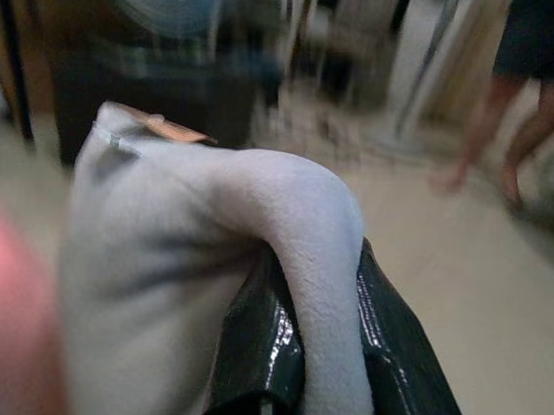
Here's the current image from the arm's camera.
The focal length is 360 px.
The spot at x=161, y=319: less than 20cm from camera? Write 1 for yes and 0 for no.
1
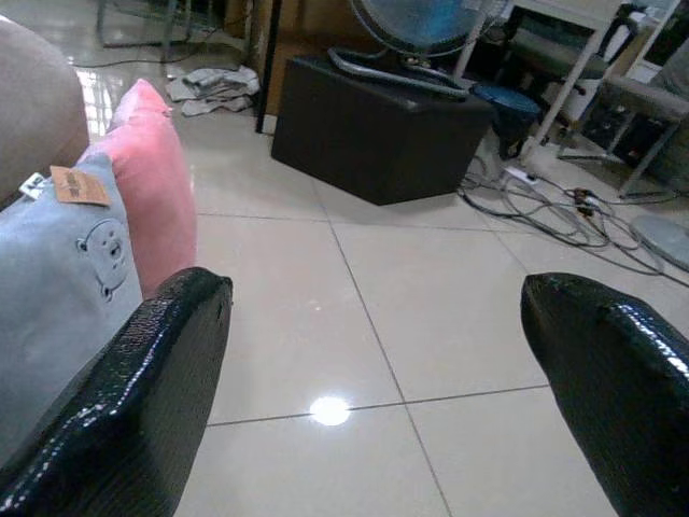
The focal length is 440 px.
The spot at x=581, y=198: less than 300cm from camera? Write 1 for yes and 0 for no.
1
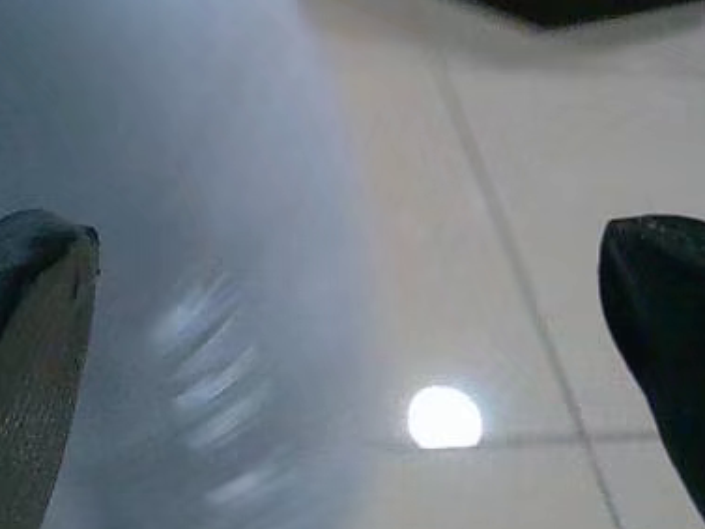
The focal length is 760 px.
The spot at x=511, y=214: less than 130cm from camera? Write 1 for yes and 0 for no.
1
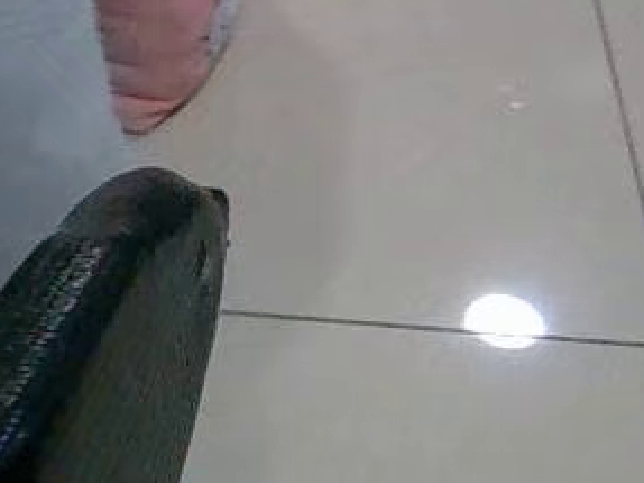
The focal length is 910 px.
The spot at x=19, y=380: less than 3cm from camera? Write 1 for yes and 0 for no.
0
